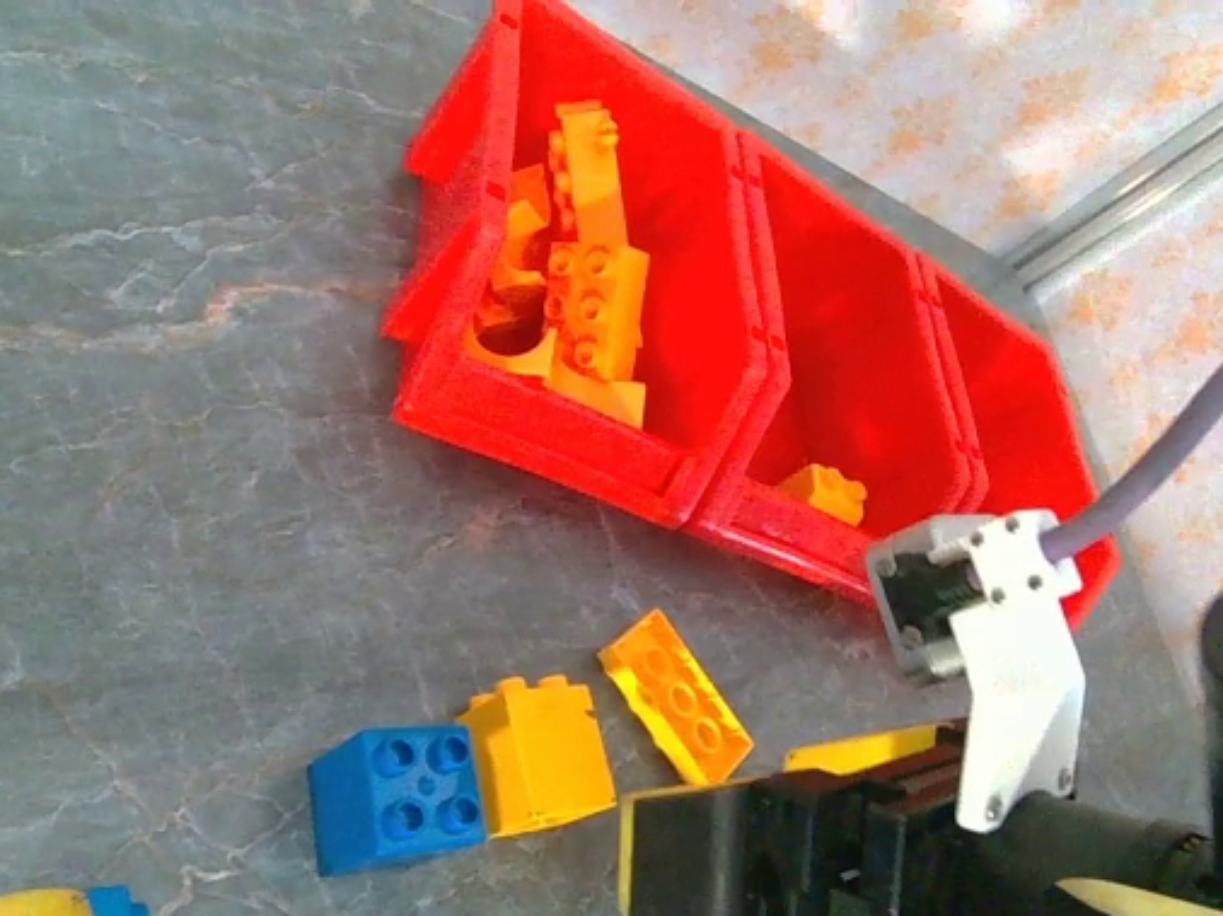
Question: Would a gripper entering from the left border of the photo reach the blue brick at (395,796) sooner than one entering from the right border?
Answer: yes

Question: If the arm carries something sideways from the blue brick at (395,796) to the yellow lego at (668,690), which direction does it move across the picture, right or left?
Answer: right

